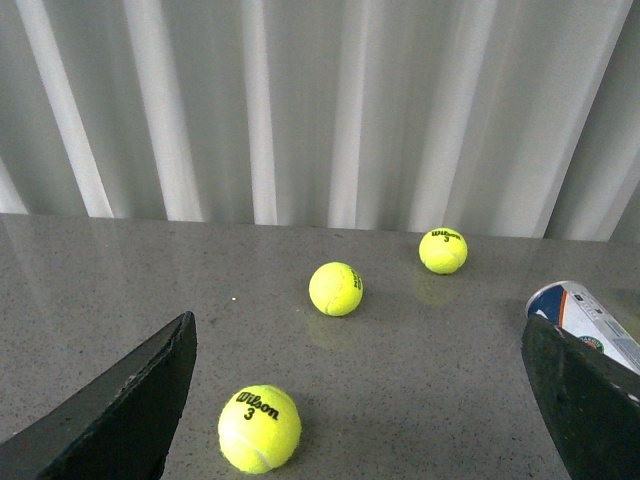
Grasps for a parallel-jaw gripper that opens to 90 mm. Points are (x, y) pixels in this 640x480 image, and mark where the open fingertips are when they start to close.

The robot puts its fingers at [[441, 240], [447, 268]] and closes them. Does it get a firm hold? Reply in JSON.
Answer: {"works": true}

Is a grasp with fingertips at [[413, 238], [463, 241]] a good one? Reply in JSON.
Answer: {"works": false, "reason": "misses"}

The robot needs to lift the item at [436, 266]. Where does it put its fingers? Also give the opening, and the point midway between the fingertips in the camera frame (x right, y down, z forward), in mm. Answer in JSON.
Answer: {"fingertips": [[417, 251], [470, 255]], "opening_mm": 80, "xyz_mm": [185, 12, 594]}

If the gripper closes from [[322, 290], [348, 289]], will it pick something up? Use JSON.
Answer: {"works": false, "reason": "too_narrow"}

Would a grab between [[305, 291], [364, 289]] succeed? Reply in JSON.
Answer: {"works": true}

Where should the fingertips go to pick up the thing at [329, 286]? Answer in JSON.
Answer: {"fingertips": [[300, 287], [370, 295]]}

